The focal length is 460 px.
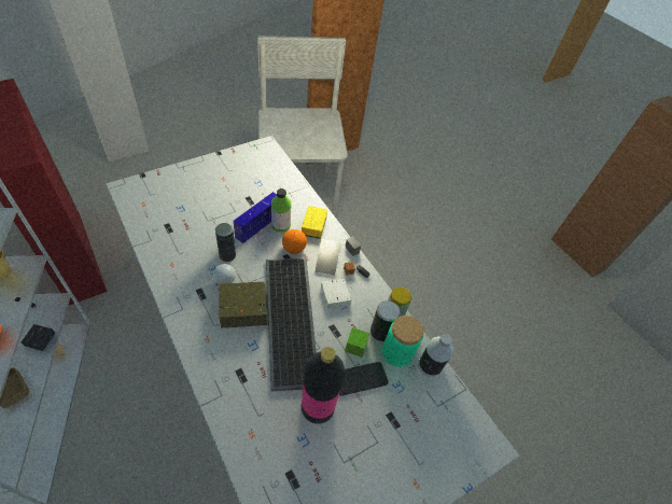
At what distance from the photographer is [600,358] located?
2.27 metres

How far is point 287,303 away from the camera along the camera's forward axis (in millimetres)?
1373

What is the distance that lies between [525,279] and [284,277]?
63.16 inches

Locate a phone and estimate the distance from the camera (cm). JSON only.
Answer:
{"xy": [327, 257], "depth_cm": 150.7}

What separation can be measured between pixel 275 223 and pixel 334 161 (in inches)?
33.92

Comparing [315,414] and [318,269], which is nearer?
[315,414]

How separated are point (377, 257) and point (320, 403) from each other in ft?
4.94

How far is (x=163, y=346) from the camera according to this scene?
81.34 inches

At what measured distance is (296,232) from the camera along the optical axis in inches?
58.14

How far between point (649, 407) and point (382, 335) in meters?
1.59

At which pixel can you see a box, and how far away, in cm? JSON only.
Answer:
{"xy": [242, 305], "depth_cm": 130.4}

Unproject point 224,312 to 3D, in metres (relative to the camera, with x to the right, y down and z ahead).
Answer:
(-0.313, 0.170, 1.282)

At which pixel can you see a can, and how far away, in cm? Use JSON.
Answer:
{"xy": [383, 319], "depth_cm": 125.4}

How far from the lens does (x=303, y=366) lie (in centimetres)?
125.2

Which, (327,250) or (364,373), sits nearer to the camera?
(364,373)

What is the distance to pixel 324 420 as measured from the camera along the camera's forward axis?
1167 millimetres

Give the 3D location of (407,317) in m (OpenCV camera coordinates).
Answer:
(0.189, 0.173, 1.238)

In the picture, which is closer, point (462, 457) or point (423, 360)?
point (462, 457)

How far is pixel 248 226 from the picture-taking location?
148.4cm

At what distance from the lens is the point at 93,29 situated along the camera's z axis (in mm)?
2219
